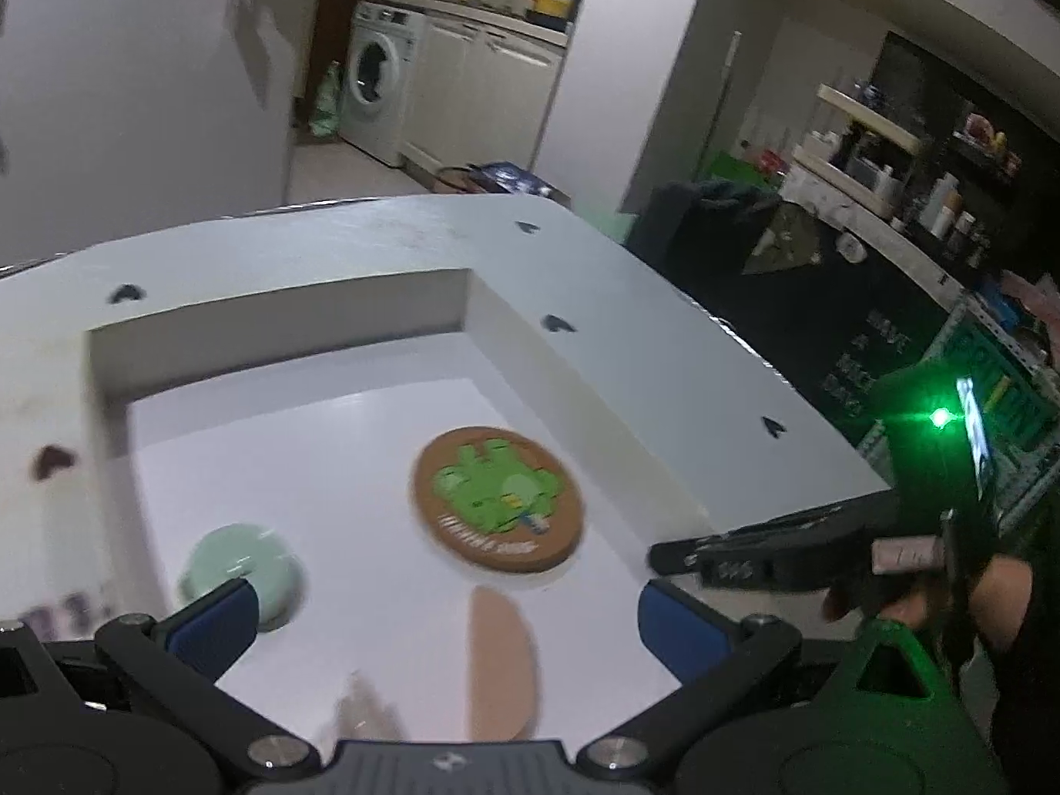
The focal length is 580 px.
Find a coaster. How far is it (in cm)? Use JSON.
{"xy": [489, 491], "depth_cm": 31.3}
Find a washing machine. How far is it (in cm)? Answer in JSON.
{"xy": [387, 35], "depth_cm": 223.1}
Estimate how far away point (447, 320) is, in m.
0.42
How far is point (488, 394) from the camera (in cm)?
38.4
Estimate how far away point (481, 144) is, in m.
2.06
